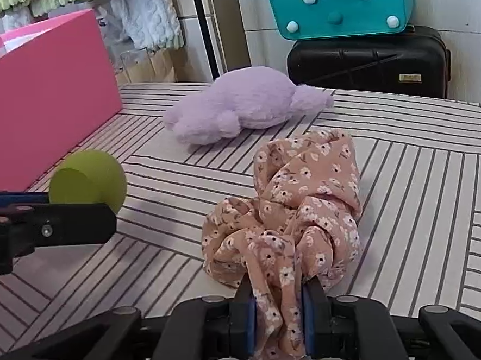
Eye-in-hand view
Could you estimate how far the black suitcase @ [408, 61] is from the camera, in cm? 78.6
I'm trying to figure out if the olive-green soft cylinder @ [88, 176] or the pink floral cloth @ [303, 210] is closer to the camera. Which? pink floral cloth
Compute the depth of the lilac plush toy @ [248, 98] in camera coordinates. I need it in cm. 29.2
